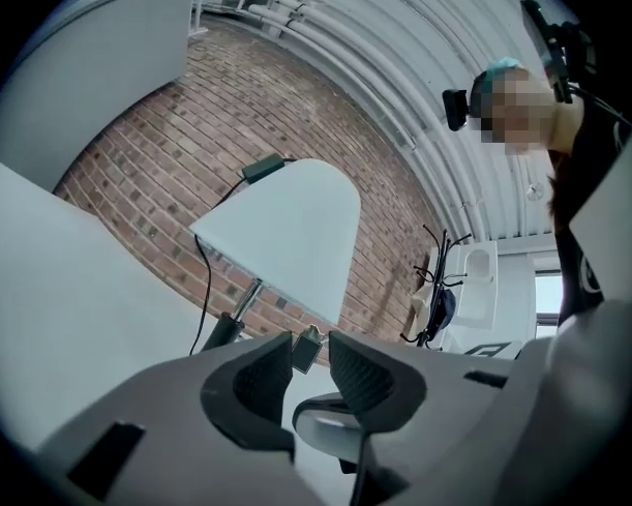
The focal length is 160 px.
Query: Of the spot at pixel (369, 259) and the spot at pixel (383, 164), which has the smaller depth?
Result: The spot at pixel (369, 259) is nearer.
Query: Give me the range from the camera to the spot at pixel (359, 139). (in centimeters)
Result: 97 cm or so.
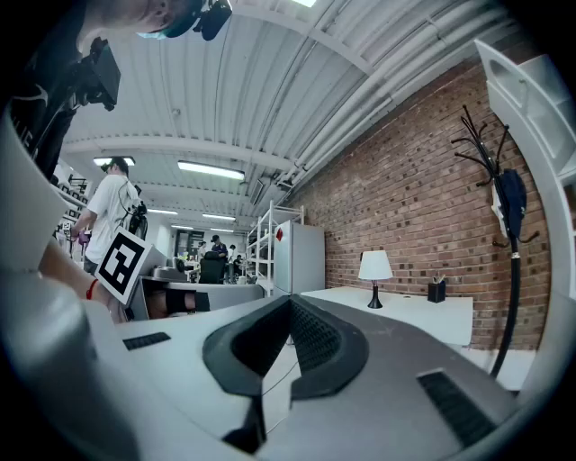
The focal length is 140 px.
Query: Of the spot at pixel (310, 290) and the spot at pixel (271, 203), which has the smaller depth?
Result: The spot at pixel (310, 290) is nearer.
Query: Give me the range from the camera to the spot at pixel (362, 303). (in centimeters)
Result: 81 cm or so.
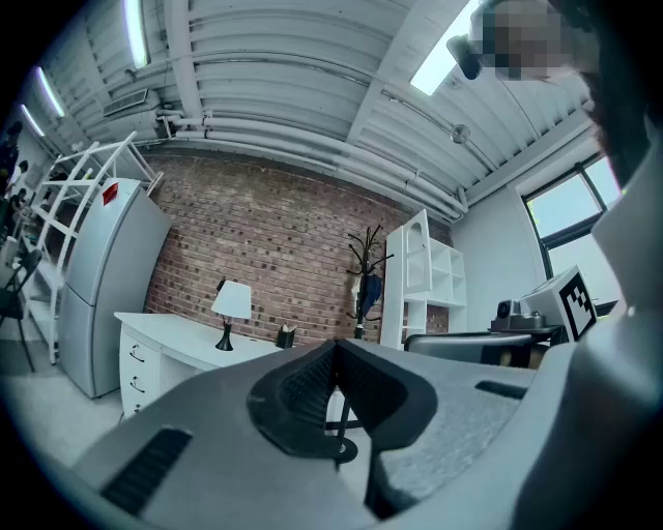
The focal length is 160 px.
Query: Of the spot at pixel (433, 228) and the spot at pixel (425, 230), which has the smaller depth?
Result: The spot at pixel (425, 230) is nearer.
Query: Give me the range from the camera to the spot at pixel (453, 302). (in centimeters)
Result: 135 cm or so.
